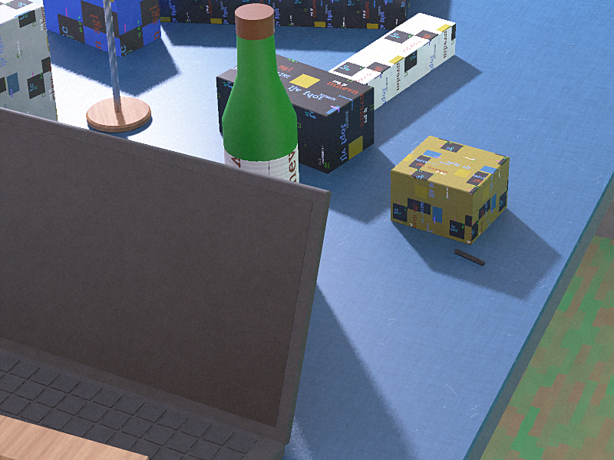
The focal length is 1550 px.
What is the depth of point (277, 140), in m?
1.22
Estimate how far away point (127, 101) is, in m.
1.55
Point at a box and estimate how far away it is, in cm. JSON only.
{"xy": [449, 189], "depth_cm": 131.2}
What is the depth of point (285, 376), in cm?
109.2
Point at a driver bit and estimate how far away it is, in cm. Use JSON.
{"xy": [470, 257], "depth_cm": 130.7}
